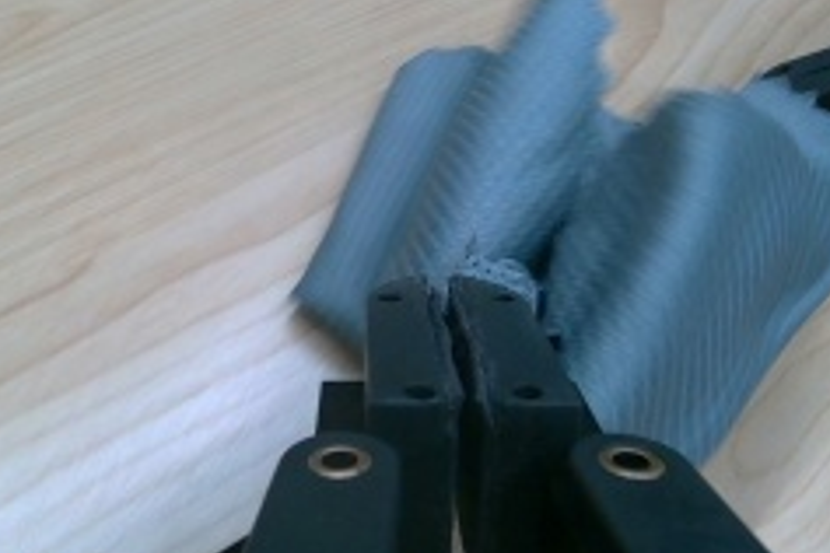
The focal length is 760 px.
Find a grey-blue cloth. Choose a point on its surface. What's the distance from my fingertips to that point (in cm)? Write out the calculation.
Where the fingertips would meet: pixel (429, 348), depth ≈ 11.4 cm
Grey-blue cloth: pixel (677, 218), depth ≈ 15.6 cm
Ahead = object depth − fingertip depth = 15.6 − 11.4 = 4.2 cm
Right of the fingertips ≈ 5.5 cm
Down from the fingertips ≈ -2.4 cm
Total distance = √(ahead² + right² + down²) = √(4.2² + 5.5² + (-2.4)²) = 7.3 cm
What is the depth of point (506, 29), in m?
0.251
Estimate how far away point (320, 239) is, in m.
0.189
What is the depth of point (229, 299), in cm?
17.5
